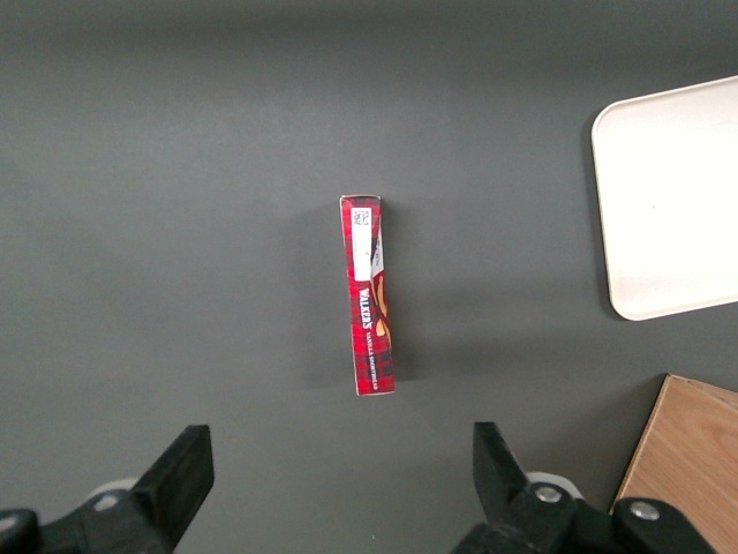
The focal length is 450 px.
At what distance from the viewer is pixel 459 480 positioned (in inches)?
23.83

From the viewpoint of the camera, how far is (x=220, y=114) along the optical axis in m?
0.529

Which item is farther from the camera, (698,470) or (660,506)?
(698,470)

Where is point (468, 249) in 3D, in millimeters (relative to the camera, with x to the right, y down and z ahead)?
(119, -41, 554)

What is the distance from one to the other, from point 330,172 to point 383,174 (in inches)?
2.52

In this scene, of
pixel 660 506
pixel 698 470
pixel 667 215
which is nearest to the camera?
pixel 660 506

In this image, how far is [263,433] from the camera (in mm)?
597

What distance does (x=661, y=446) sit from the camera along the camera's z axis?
552 mm

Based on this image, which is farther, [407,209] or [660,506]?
[407,209]

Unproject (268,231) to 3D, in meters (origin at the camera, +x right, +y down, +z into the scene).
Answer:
(-0.129, -0.064, 0.552)

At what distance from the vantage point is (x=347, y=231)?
17.71 inches

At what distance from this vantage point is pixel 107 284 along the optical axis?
566 millimetres

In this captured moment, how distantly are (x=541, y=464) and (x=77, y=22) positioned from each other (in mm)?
791

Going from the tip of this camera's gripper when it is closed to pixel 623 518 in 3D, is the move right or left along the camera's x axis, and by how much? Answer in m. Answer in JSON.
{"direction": "right", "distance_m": 0.065}

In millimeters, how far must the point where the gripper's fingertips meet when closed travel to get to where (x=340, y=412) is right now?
445

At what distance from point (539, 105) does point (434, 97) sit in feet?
0.407

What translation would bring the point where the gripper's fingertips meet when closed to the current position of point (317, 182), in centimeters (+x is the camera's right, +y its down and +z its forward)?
(-5.4, -17.3, 37.8)

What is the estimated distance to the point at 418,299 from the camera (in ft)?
1.853

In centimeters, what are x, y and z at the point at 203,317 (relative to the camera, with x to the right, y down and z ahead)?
(-21.6, 4.5, 57.2)

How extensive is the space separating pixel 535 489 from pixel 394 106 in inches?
19.39

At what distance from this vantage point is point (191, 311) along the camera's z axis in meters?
0.570

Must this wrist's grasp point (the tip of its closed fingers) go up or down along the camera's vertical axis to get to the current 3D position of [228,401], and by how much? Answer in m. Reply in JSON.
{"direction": "down", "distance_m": 0.104}

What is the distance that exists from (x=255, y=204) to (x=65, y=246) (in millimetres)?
248

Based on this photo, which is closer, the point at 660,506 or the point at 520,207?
the point at 660,506

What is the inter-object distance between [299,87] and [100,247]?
317 millimetres

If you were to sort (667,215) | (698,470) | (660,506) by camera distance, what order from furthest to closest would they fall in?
(667,215), (698,470), (660,506)

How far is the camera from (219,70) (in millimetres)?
520
